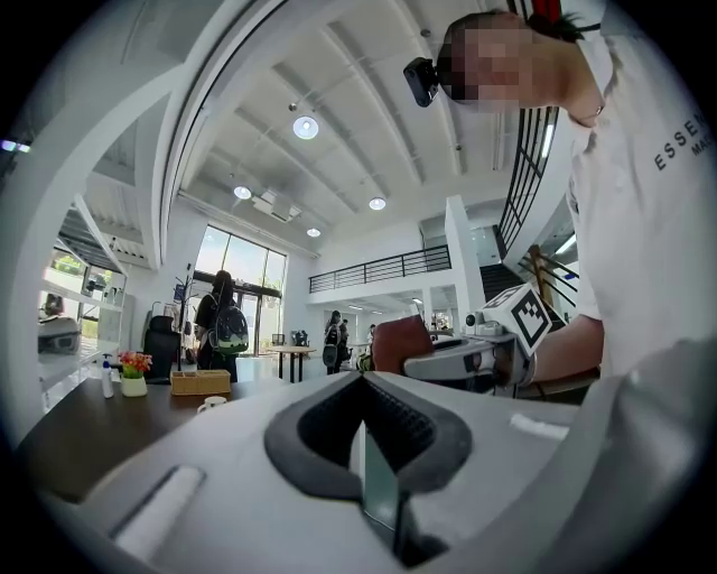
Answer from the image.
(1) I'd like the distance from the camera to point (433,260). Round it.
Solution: 193 inches.
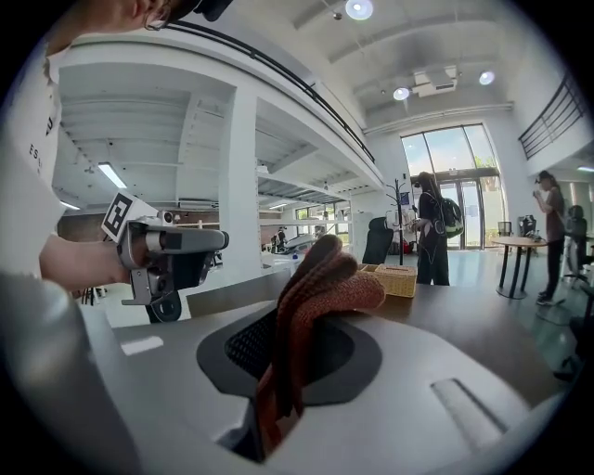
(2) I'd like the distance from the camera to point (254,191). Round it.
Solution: 41 inches.
